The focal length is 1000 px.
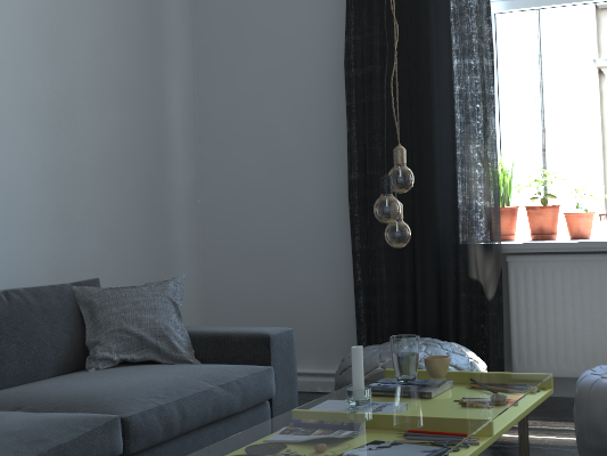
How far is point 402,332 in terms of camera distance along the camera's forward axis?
503 cm

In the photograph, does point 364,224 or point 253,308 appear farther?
point 253,308

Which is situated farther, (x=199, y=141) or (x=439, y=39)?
(x=199, y=141)

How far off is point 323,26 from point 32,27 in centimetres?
153

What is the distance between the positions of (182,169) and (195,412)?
2.30m

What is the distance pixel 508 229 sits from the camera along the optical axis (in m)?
5.09

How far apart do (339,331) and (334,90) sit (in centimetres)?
127

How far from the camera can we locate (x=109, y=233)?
503cm

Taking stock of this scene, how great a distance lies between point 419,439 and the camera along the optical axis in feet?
29.9

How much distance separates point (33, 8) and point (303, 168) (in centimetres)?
161

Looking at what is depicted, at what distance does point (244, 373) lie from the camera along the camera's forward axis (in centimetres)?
389

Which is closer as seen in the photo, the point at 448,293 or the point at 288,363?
the point at 288,363

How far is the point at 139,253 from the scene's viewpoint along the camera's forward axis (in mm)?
5238

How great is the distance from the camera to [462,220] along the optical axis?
4.88 meters

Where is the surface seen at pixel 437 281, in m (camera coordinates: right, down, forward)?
(0.67, 0.26, 4.96)

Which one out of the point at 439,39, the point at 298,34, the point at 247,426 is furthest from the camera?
the point at 298,34

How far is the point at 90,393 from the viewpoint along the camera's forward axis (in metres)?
3.47

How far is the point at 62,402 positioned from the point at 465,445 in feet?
4.76

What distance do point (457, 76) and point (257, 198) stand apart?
4.41ft

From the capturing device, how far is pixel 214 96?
565 centimetres

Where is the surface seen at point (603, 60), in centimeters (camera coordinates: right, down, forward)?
(158, -88, 513)

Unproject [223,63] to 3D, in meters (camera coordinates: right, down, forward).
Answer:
(-0.44, -0.92, 5.62)

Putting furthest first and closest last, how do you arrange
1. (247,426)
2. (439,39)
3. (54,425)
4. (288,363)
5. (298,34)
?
(298,34), (439,39), (288,363), (247,426), (54,425)
